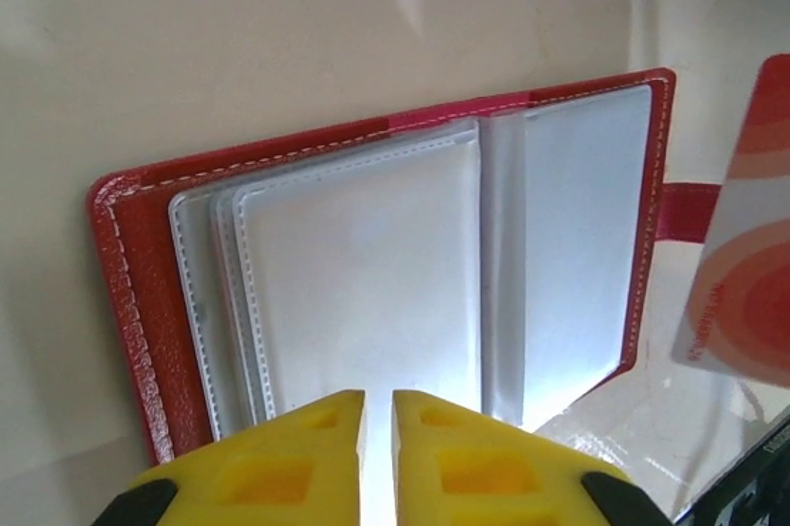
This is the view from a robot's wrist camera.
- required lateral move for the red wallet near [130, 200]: Left.
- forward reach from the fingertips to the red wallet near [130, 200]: 1.0 cm.
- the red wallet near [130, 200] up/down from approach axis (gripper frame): 3.6 cm up.
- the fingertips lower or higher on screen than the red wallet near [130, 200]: Lower.
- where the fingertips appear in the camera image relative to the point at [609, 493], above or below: Above.
